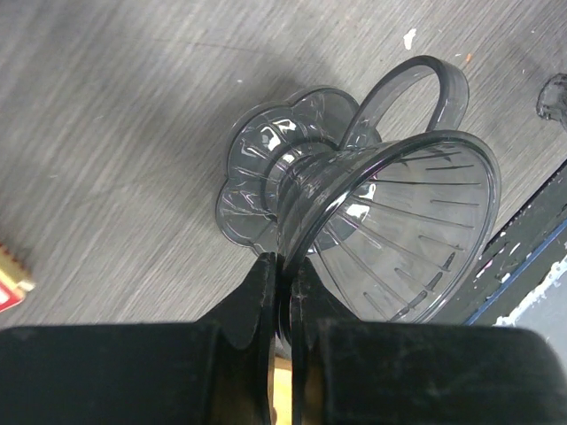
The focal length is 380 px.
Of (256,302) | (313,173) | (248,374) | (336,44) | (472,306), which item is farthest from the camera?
(472,306)

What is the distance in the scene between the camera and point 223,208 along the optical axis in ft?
0.620

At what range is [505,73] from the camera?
24.2cm

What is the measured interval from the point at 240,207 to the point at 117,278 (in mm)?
83

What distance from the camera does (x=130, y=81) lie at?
16.8 cm

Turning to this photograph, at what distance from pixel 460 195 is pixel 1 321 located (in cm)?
23.3

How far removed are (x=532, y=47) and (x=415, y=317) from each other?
0.193 metres

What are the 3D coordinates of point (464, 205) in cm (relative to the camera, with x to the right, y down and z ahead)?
(7.6, -0.3, 15.9)

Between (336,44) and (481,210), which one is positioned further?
(336,44)

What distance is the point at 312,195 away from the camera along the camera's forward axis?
0.129 meters

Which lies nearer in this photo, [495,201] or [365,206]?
[495,201]

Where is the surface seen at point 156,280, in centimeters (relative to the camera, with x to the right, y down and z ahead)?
(-7.3, 3.9, 22.0)

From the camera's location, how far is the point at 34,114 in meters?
0.161

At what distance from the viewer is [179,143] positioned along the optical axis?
0.189 m

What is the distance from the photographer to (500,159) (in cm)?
27.8

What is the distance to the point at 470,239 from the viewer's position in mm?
163

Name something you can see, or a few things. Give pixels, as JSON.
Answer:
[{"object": "clear dripper", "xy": [395, 221]}]

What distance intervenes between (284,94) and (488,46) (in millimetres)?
133
